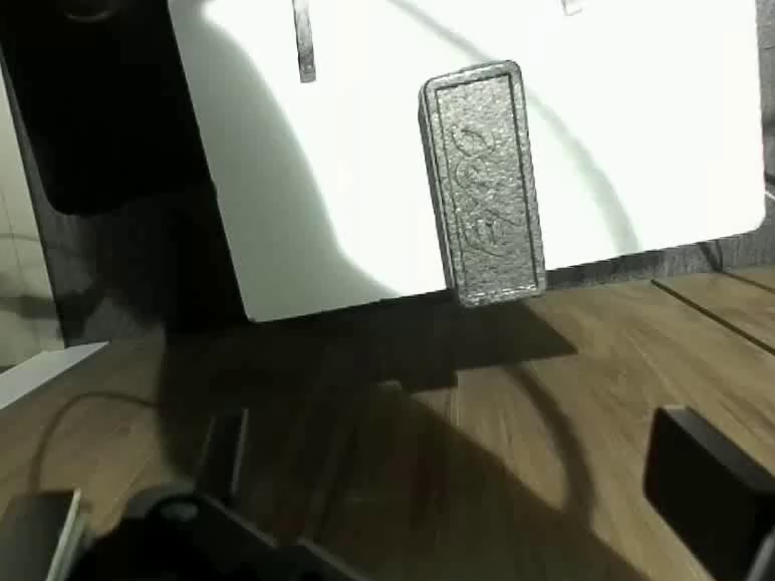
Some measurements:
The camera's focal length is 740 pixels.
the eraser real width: 0.057 m.
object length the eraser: 0.131 m.
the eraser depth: 0.418 m.
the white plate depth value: 0.435 m.
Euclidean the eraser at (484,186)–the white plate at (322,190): 0.093 m.
